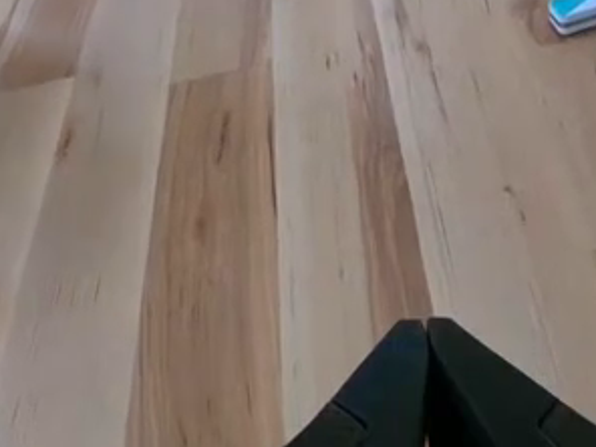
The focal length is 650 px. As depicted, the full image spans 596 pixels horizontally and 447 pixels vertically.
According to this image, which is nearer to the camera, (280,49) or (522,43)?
(522,43)

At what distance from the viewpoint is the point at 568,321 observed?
16.2cm

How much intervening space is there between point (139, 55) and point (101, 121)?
0.04 metres

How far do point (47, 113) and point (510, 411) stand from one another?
0.25 m

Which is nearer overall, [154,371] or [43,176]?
[154,371]

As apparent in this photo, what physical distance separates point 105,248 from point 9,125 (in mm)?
91

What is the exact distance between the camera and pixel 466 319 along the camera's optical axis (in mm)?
170

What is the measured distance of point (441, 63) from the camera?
9.31 inches

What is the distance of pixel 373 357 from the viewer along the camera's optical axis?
3.43 inches

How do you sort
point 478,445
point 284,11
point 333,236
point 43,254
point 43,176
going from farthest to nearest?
point 284,11, point 43,176, point 43,254, point 333,236, point 478,445

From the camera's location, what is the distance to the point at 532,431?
2.53 inches

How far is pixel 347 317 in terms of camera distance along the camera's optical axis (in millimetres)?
180

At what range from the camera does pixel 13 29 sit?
32.5 cm

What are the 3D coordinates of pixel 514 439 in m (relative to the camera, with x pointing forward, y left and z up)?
(0.063, -0.022, -0.022)

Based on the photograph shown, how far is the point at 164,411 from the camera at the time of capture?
17.7cm

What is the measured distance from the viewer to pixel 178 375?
18.3 centimetres

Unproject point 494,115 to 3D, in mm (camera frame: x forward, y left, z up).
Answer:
(213, -66, 36)

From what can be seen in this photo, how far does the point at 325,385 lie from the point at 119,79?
0.17 m

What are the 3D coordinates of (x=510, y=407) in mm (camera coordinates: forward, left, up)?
(70, -24, -20)

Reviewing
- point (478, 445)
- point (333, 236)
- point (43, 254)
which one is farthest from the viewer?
point (43, 254)

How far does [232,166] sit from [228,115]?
0.03 meters

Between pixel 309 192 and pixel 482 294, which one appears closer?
pixel 482 294
